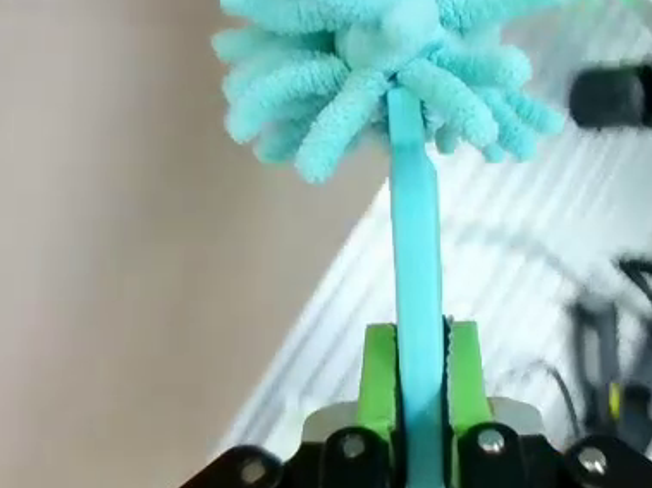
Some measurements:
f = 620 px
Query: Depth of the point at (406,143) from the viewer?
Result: That's 12.1 centimetres.
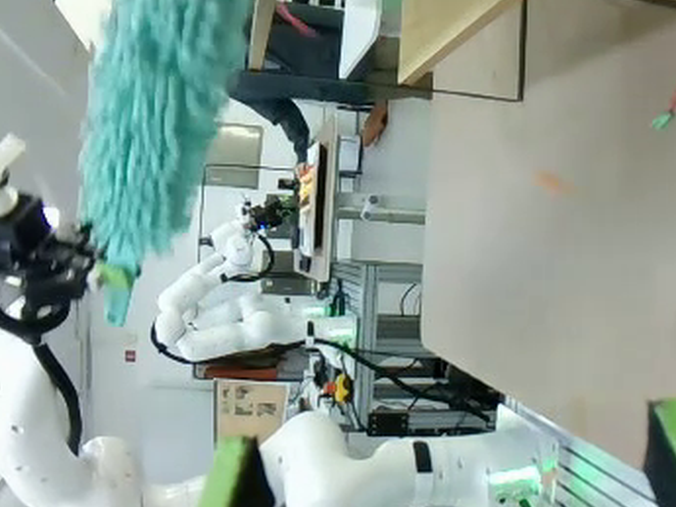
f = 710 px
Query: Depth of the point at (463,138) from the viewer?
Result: That's 106.5 centimetres.
